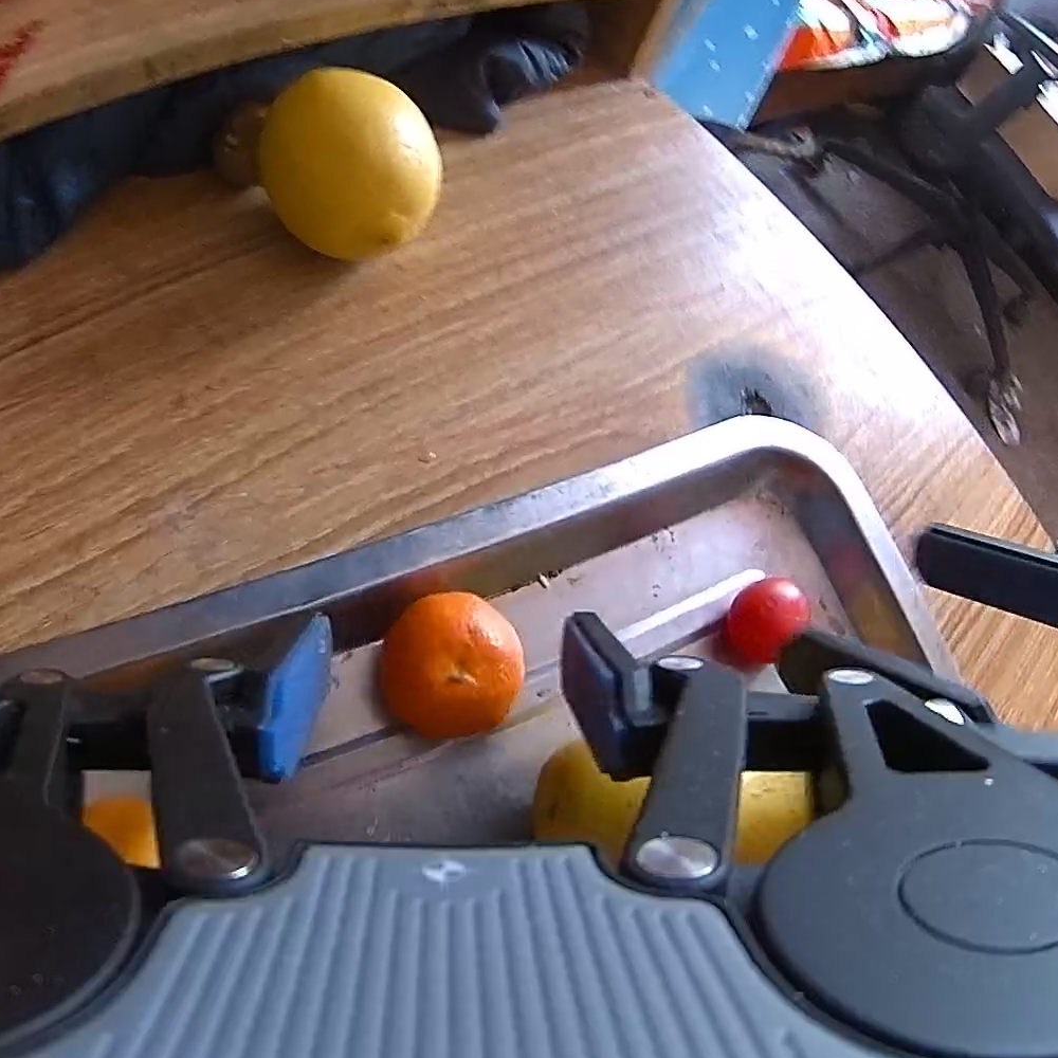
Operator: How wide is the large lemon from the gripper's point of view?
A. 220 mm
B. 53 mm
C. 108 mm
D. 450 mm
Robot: B
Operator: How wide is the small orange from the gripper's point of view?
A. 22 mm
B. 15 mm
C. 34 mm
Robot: C
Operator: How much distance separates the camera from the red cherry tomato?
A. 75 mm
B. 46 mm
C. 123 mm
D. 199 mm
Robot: D
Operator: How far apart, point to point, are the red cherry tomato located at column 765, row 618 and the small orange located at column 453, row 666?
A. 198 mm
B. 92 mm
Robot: B
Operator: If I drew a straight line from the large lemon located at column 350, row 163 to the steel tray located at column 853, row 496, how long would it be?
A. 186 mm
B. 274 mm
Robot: A
